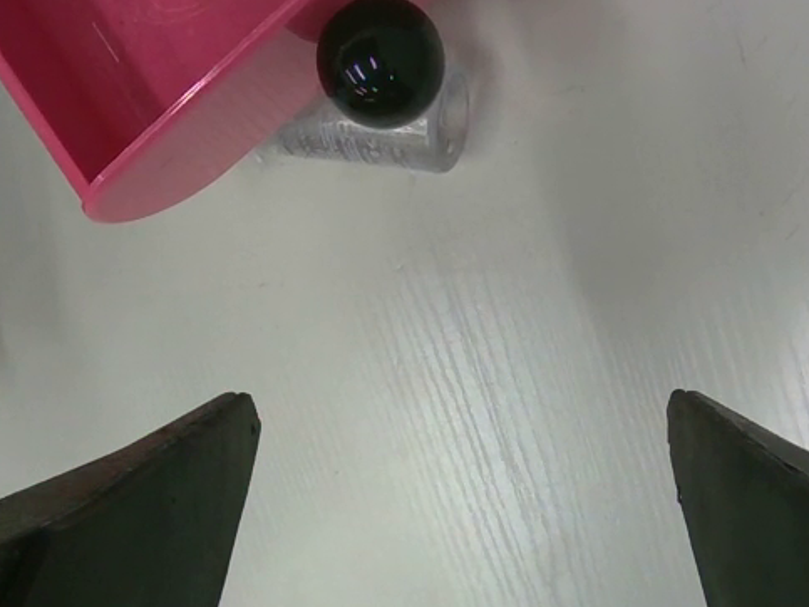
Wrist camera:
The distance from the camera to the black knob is 6 in.
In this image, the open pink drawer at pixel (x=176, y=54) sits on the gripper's left.
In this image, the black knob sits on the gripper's left.
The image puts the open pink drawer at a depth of 8 in.
